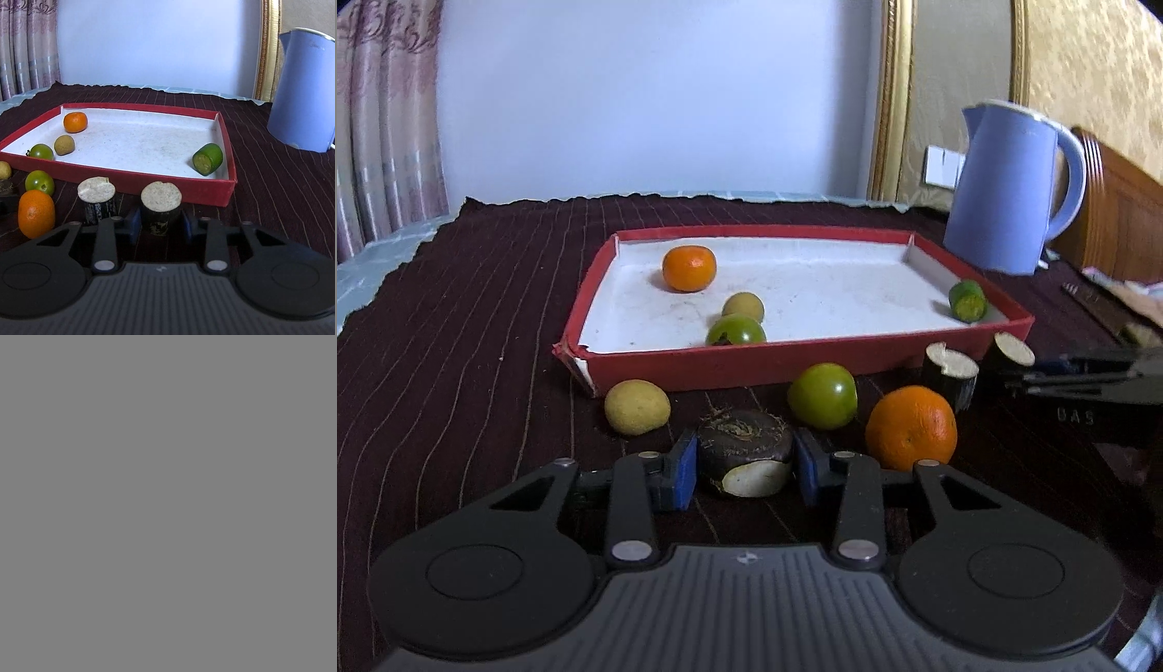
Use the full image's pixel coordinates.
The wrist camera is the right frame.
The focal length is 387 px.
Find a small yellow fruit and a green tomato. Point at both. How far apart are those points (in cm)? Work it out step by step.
Small yellow fruit: pixel (637, 406), depth ≈ 16.9 cm
Green tomato: pixel (735, 331), depth ≈ 20.6 cm
Offset in the image plane ≈ 5.6 cm
Depth offset = 20.6 − 16.9 = 3.7 cm
Straight-line distance = √(offset in the image plane² + depth offset²) = √(5.6² + 3.7²) = 6.7 cm
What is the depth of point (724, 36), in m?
0.697
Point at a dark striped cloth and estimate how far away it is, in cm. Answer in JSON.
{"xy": [466, 336], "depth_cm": 23.5}
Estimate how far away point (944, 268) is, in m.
0.345
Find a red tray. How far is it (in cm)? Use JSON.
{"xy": [801, 362], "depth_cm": 20.3}
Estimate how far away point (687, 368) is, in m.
0.190
